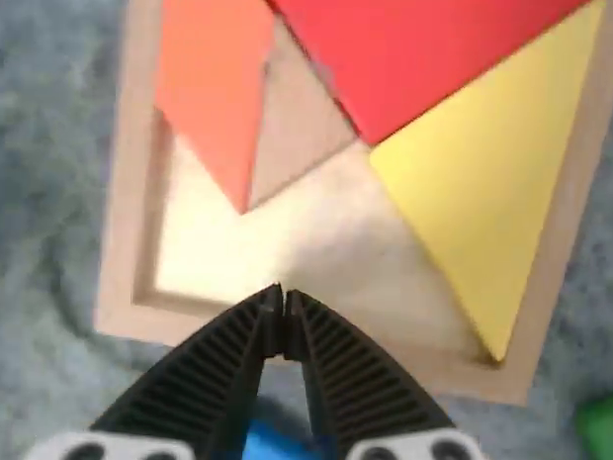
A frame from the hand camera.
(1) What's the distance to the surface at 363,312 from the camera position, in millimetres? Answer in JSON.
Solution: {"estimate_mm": 130}
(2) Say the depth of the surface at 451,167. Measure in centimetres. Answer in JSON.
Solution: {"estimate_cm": 11.9}
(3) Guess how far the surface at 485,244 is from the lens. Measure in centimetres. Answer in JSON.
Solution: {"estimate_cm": 12.2}
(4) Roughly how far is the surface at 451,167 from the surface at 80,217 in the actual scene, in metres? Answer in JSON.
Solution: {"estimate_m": 0.104}
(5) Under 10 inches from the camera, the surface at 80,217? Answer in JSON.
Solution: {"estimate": true}
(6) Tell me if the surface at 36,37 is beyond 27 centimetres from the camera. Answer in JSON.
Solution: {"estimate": false}
